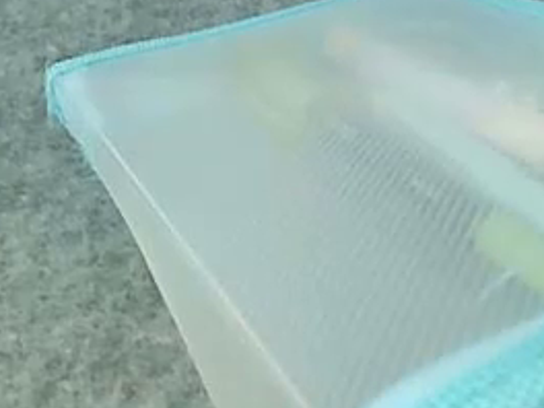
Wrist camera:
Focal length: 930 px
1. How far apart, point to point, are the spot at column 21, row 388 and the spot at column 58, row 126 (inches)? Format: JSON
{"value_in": 3.7}
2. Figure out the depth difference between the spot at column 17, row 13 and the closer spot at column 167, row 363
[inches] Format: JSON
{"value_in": 4.3}
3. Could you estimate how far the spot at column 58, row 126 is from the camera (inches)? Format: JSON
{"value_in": 11.8}
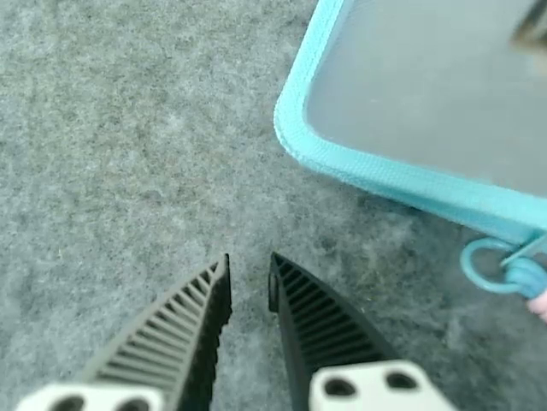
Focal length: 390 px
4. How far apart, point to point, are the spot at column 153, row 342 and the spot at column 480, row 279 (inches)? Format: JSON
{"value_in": 4.4}
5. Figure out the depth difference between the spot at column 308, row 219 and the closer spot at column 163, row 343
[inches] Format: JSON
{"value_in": 2.4}
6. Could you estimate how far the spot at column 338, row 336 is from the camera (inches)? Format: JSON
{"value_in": 3.6}
